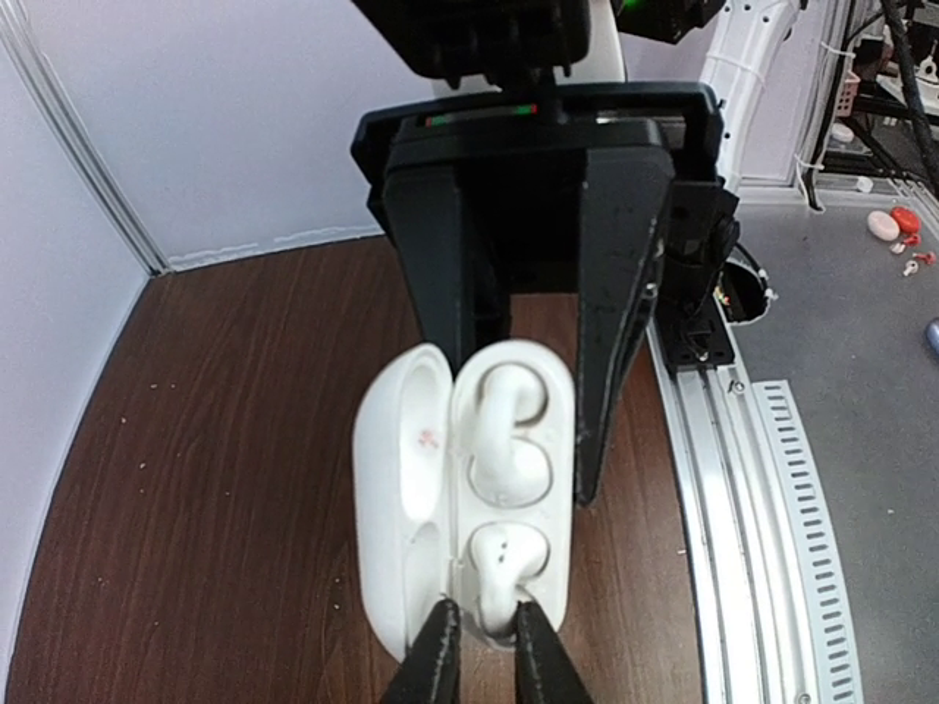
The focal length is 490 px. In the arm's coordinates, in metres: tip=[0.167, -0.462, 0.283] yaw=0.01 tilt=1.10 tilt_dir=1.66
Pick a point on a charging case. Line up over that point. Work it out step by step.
Charging case: pixel (418, 505)
Where the gripper would land: (487, 623)
Error right in the picture ≈ -0.009 m
Error up in the picture ≈ 0.018 m
Picture right, in the arm's axes = (cos(yaw), sin(yaw)) = (cos(0.01), sin(0.01)) = (1.000, 0.010)
Picture up, in the arm's axes = (-sin(yaw), cos(yaw)) = (-0.010, 1.000)
Move = error right · picture right + error up · picture up = -0.009 · (1.000, 0.010) + 0.018 · (-0.010, 1.000) = (-0.009, 0.018) m
Goal = tip + move = (0.167, -0.462) + (-0.009, 0.018) = (0.158, -0.444) m
Distance to move = √((-0.009)² + 0.018²) = 0.02012 m
Lined up to begin with (within 0.02 m)? 0.02012 ≥ 0.02, so no
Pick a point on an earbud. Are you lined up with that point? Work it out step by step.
Earbud: pixel (509, 550)
Where the gripper would land: (487, 623)
Error right in the picture ≈ 0.006 m
Error up in the picture ≈ 0.012 m
Picture right, in the arm's axes = (cos(yaw), sin(yaw)) = (cos(0.01), sin(0.01)) = (1.000, 0.010)
Picture up, in the arm's axes = (-sin(yaw), cos(yaw)) = (-0.010, 1.000)
Move = error right · picture right + error up · picture up = 0.006 · (1.000, 0.010) + 0.012 · (-0.010, 1.000) = (0.006, 0.012) m
Goal = tip + move = (0.167, -0.462) + (0.006, 0.012) = (0.173, -0.450) m
Distance to move = √(0.006² + 0.012²) = 0.013 m
Lined up (within 0.02 m)? 0.013 < 0.02, so yes
